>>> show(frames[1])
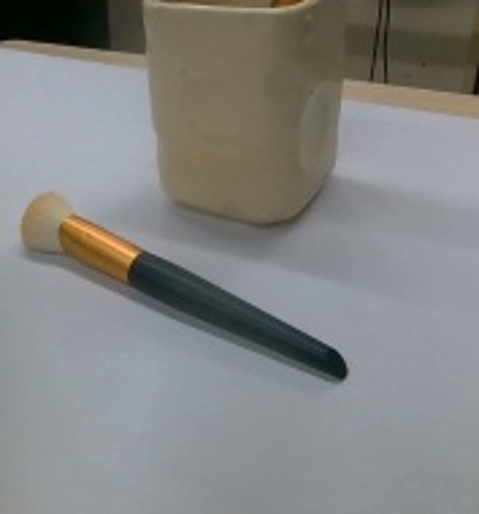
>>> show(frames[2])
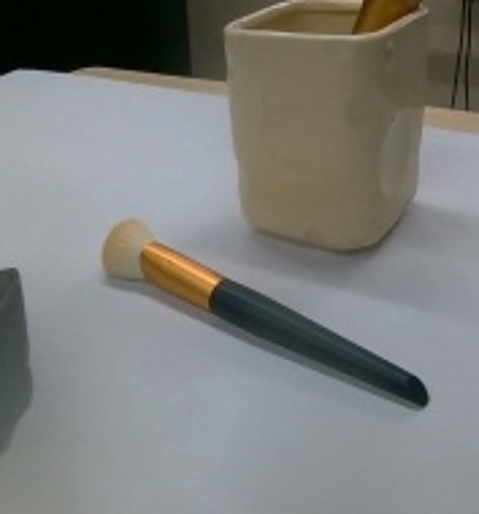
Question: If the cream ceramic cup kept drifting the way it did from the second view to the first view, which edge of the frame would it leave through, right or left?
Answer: left

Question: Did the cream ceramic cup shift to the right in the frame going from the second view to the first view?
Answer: no

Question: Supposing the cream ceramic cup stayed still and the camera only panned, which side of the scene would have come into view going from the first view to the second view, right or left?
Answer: left

